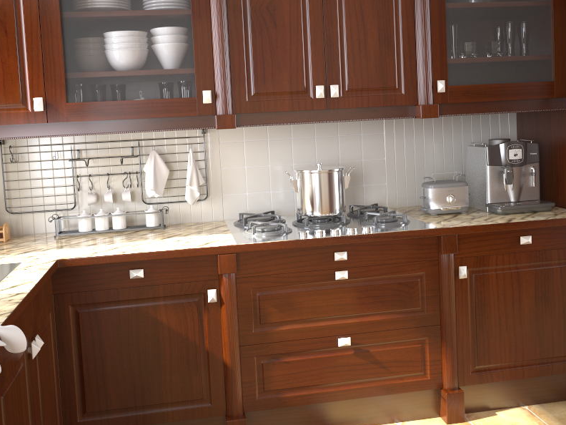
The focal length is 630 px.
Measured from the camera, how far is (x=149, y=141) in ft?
9.57

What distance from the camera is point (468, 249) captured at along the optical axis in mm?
2633

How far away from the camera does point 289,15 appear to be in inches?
98.1

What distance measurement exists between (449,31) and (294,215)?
1114 millimetres

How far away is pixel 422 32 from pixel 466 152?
834 millimetres

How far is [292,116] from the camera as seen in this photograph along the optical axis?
2570mm

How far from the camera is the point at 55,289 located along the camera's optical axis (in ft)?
7.78

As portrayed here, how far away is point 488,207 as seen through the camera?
2.85m

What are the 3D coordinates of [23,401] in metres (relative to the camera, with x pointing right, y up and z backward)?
(-0.76, -0.55, -1.89)

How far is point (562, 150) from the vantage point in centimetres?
286

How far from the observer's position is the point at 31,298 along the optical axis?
6.22ft

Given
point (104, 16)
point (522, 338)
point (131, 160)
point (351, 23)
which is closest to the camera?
point (104, 16)

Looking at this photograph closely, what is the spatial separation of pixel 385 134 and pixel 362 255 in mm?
799

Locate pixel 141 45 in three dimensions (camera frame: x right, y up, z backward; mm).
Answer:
(-554, 650, -2415)

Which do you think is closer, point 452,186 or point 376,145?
point 452,186

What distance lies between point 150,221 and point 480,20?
1.68 meters

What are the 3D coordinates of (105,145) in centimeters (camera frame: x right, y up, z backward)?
(-82, 31, -289)

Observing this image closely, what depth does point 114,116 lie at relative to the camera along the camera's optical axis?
2433 mm

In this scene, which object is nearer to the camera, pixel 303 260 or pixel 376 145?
pixel 303 260

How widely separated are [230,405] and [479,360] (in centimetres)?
105

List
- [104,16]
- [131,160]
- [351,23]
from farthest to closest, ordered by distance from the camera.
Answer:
1. [131,160]
2. [351,23]
3. [104,16]

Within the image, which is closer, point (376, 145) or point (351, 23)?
point (351, 23)

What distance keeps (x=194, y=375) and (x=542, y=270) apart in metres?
1.50
